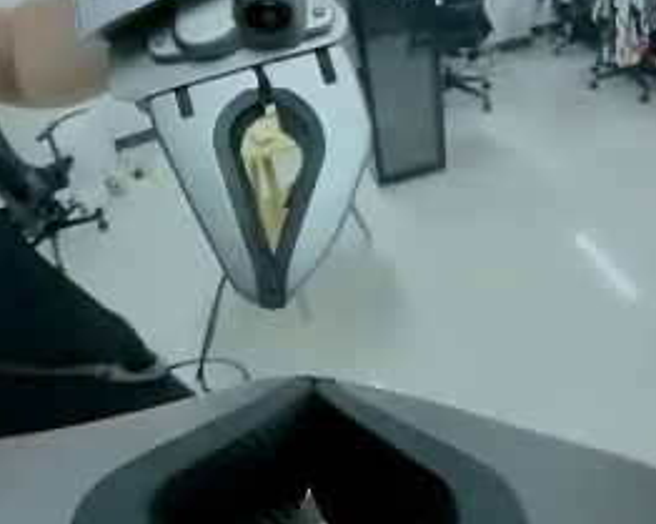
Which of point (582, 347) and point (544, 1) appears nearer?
point (582, 347)

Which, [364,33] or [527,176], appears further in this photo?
[527,176]

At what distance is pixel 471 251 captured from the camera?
2243 mm

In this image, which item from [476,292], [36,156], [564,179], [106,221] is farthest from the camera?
[36,156]

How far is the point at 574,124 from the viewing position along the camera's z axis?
296.4 cm

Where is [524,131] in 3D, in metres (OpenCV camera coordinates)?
(1.756, -1.085, 3.008)

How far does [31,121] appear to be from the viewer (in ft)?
11.364

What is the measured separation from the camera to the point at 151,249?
2691mm

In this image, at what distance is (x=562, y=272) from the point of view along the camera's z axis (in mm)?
2025

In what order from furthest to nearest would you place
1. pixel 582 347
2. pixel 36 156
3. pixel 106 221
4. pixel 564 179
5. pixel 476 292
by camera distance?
pixel 36 156 → pixel 106 221 → pixel 564 179 → pixel 476 292 → pixel 582 347

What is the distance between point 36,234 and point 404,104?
10.013ft

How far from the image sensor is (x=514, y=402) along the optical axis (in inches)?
64.43

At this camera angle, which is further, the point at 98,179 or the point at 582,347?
the point at 98,179

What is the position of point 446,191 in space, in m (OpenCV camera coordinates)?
(0.863, -0.486, 2.639)

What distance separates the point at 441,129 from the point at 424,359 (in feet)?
5.329

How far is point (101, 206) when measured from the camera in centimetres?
319.7

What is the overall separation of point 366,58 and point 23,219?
2733mm

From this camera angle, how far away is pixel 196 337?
2091mm

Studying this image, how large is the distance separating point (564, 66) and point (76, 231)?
5644 millimetres

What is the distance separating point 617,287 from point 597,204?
28.05 inches

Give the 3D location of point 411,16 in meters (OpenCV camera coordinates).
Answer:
(0.528, -1.430, 1.914)

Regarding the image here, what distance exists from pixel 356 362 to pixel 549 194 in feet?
5.849

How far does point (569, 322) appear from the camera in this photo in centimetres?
182.4
